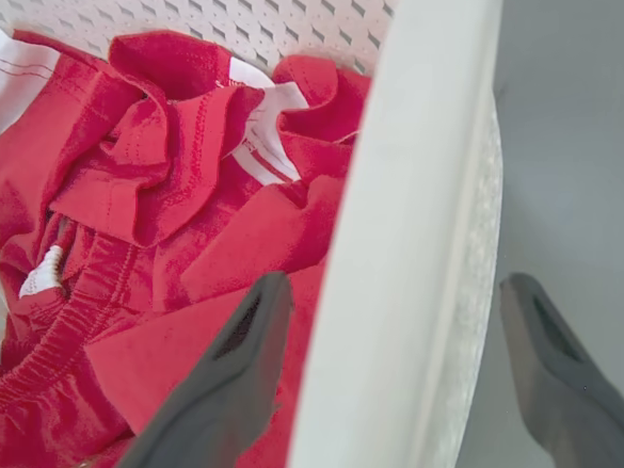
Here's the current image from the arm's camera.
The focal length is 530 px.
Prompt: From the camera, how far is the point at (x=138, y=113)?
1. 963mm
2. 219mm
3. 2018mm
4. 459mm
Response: 2.

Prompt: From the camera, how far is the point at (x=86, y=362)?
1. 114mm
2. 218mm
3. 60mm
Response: 2.

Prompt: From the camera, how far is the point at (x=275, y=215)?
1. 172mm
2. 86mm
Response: 1.

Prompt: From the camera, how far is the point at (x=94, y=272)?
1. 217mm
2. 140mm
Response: 1.

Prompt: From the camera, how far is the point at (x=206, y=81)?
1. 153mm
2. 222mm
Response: 2.

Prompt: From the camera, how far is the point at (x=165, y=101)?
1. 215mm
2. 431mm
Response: 1.

